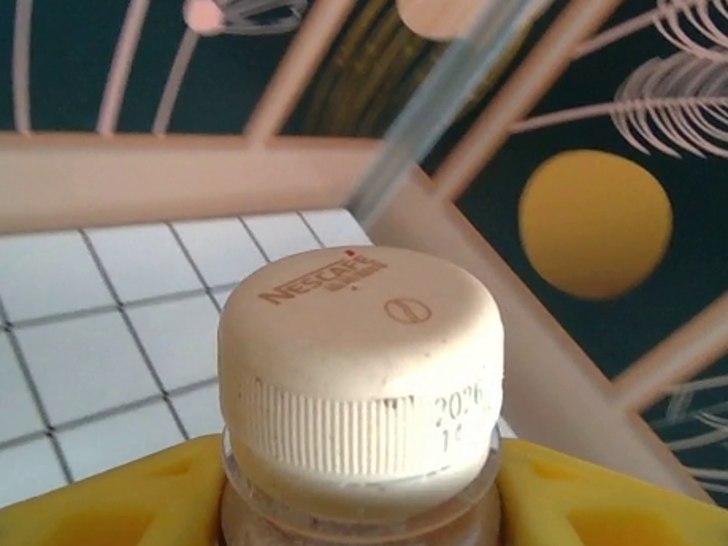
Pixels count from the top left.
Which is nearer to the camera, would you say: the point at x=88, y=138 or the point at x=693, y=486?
The point at x=88, y=138.
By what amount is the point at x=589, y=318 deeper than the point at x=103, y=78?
Approx. 25.5 centimetres.
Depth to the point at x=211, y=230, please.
Approx. 72.2 centimetres.
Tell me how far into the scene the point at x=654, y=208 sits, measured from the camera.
Approx. 69.9 centimetres.
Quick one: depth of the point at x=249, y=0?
Approx. 53.7 centimetres.
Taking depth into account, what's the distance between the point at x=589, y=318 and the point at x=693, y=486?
Approx. 21.4 centimetres.
